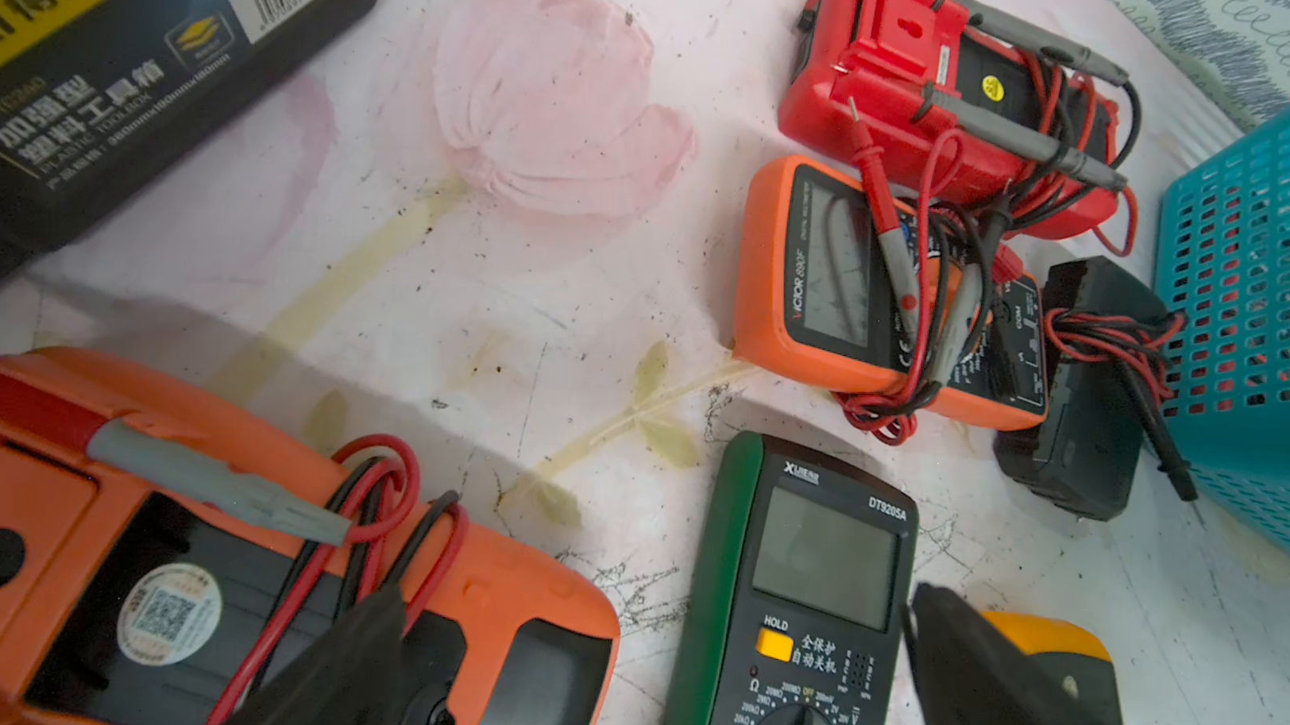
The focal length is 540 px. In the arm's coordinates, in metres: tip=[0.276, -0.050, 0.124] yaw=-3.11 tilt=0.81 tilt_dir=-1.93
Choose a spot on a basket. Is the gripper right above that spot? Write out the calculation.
Basket: pixel (1254, 426)
Going straight down, the gripper lands at: (567, 560)
Offset right in the image ≈ 0.342 m
Offset up in the image ≈ 0.043 m
Image right, in the arm's axes = (cos(yaw), sin(yaw)) = (cos(-3.11), sin(-3.11)) = (-1.000, -0.032)
Image up, in the arm's axes = (-sin(yaw), cos(yaw)) = (0.032, -1.000)
Move = offset right × image right + offset up × image up = 0.342 × (-1.000, -0.032) + 0.043 × (0.032, -1.000) = (-0.341, -0.054) m
New position = tip + move = (0.276, -0.050) + (-0.341, -0.054) = (-0.065, -0.104) m
Distance to move = √((-0.341)² + (-0.054)²) = 0.345 m
Lined up (within 0.02 m)? 0.345 ≥ 0.02, so no
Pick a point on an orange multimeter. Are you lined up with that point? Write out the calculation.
Orange multimeter: pixel (815, 314)
Going straight down, the gripper lands at: (567, 560)
Offset right in the image ≈ 0.087 m
Offset up in the image ≈ 0.077 m
Image right, in the arm's axes = (cos(yaw), sin(yaw)) = (cos(-3.11), sin(-3.11)) = (-1.000, -0.032)
Image up, in the arm's axes = (-sin(yaw), cos(yaw)) = (0.032, -1.000)
Move = offset right × image right + offset up × image up = 0.087 × (-1.000, -0.032) + 0.077 × (0.032, -1.000) = (-0.085, -0.080) m
New position = tip + move = (0.276, -0.050) + (-0.085, -0.080) = (0.191, -0.130) m
Distance to move = √((-0.085)² + (-0.080)²) = 0.117 m
Lined up (within 0.02 m)? 0.117 ≥ 0.02, so no
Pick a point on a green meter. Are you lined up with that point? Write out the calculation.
Green meter: pixel (805, 562)
Going straight down, the gripper lands at: (567, 560)
Offset right in the image ≈ 0.093 m
Offset up in the image ≈ -0.007 m
Image right, in the arm's axes = (cos(yaw), sin(yaw)) = (cos(-3.11), sin(-3.11)) = (-1.000, -0.032)
Image up, in the arm's axes = (-sin(yaw), cos(yaw)) = (0.032, -1.000)
Move = offset right × image right + offset up × image up = 0.093 × (-1.000, -0.032) + (-0.007) × (0.032, -1.000) = (-0.093, 0.004) m
New position = tip + move = (0.276, -0.050) + (-0.093, 0.004) = (0.183, -0.046) m
Distance to move = √((-0.093)² + 0.004²) = 0.093 m
Lined up (within 0.02 m)? 0.093 ≥ 0.02, so no
